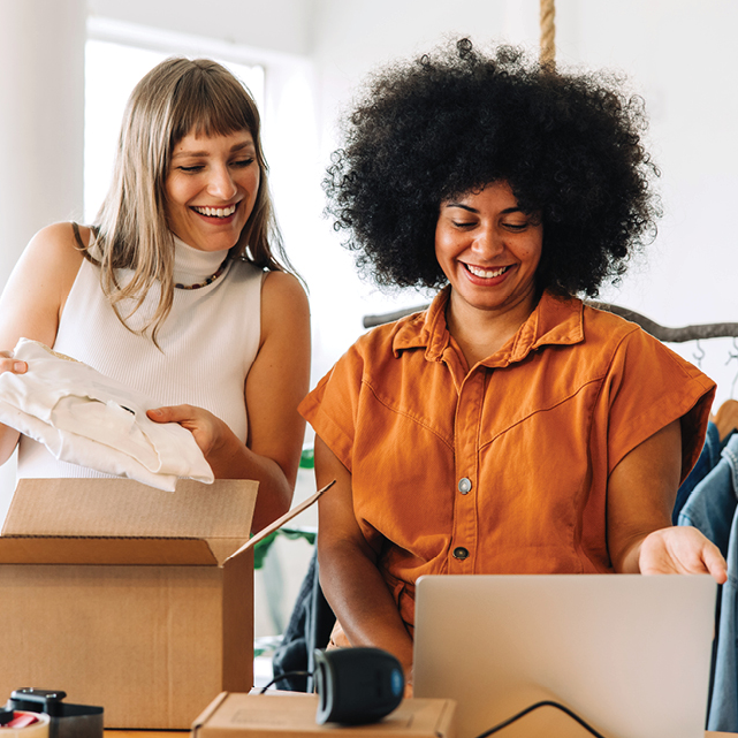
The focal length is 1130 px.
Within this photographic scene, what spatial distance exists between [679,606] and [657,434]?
472 mm

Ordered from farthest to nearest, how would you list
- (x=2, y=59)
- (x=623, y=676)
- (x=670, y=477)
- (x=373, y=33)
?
(x=373, y=33) > (x=2, y=59) > (x=670, y=477) > (x=623, y=676)

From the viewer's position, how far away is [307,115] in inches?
175

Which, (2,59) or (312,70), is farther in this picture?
(312,70)

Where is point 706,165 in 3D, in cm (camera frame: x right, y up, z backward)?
(105, 63, -352)

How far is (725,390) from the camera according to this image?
3.38 meters

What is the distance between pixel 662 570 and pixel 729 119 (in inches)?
102

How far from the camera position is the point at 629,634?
1060 millimetres

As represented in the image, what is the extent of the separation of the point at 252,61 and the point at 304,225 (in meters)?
0.66

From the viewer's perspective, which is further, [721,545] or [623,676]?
[721,545]

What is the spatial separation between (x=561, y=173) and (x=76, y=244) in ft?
2.48

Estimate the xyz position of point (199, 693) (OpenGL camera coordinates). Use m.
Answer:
(-0.17, -0.34, -1.16)

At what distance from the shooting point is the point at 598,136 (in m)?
1.66

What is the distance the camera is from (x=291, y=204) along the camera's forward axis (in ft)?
14.9

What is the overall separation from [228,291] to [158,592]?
0.72 m

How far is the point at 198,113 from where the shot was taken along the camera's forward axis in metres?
1.67

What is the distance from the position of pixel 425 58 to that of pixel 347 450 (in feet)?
2.06

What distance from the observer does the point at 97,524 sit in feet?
4.06

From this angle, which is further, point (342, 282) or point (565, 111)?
point (342, 282)

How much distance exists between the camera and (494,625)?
1069 mm

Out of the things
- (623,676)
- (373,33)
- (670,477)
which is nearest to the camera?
(623,676)

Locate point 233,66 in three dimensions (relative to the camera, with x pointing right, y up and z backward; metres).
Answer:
(-0.53, 1.18, -4.39)

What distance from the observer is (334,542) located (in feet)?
5.01
